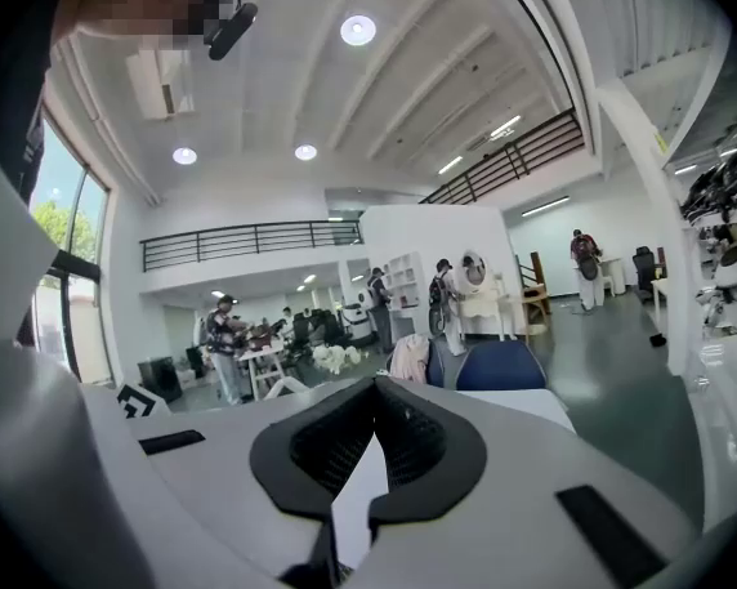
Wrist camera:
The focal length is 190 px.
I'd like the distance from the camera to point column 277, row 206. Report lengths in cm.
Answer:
484.0 cm
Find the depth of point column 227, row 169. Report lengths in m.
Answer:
4.241 m
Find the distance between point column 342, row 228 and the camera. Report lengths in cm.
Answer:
568.1 cm
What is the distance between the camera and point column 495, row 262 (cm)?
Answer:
258.4 cm
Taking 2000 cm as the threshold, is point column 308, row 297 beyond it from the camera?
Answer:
no
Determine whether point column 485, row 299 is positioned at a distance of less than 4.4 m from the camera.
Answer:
yes
